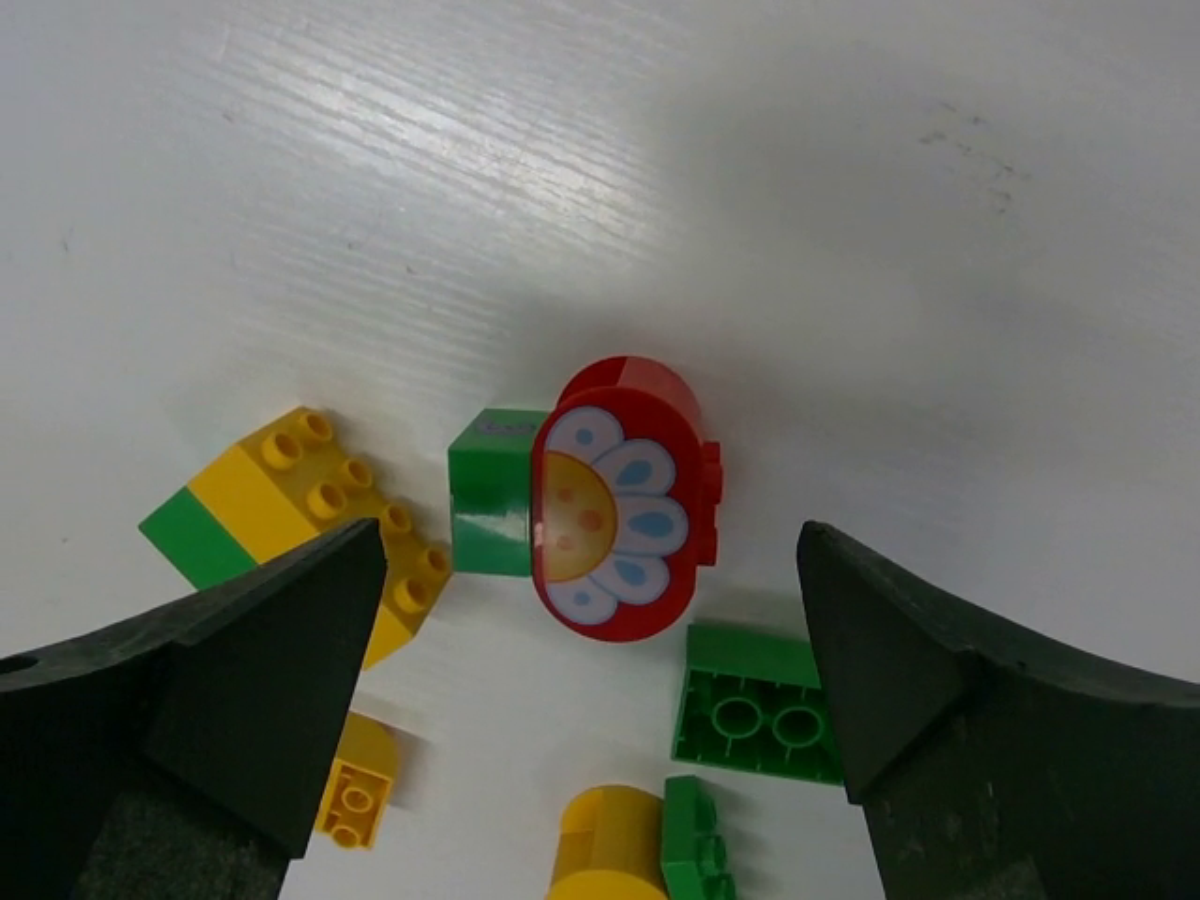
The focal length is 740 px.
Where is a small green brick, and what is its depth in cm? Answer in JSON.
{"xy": [495, 495], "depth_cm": 16.6}
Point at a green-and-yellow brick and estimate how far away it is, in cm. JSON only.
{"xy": [280, 495], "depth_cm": 17.2}
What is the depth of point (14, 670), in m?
0.07
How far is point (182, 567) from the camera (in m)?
0.18
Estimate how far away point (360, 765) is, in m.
0.21
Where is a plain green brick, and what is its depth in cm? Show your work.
Pixel: (762, 698)
Edge pixels: (754, 774), (774, 635)
Span in the image = √((774 - 754)² + (774 - 635)²) = 140 px
Physical span ≈ 3.7 cm
Depth = focal length × physical span / span in the image = 740 × 3.7 / 140 = 19.6 cm
